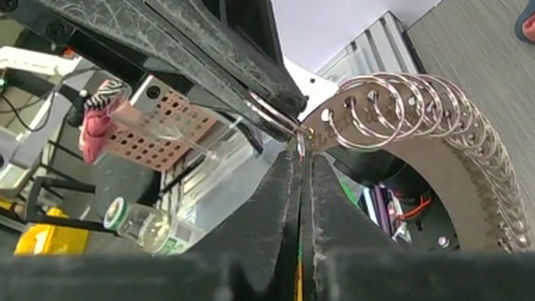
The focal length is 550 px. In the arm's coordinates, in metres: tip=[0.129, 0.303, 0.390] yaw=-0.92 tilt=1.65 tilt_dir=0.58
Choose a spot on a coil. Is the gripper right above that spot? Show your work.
Coil: pixel (424, 106)
Going straight down, the gripper lands: below the image
Error right in the image ≈ 0.026 m
Error up in the image ≈ 0.024 m
Image right, in the arm's axes = (cos(yaw), sin(yaw)) = (cos(-0.92), sin(-0.92)) = (0.606, -0.796)
Image up, in the arm's axes = (-sin(yaw), cos(yaw)) = (0.796, 0.606)
Move = error right × image right + error up × image up = 0.026 × (0.606, -0.796) + 0.024 × (0.796, 0.606) = (0.035, -0.006) m
Goal = tip + move = (0.129, 0.303) + (0.035, -0.006) = (0.164, 0.297) m
Length of the move = √(0.035² + (-0.006)²) = 0.036 m
Lined up (within 0.02 m)? 0.036 ≥ 0.02, so no
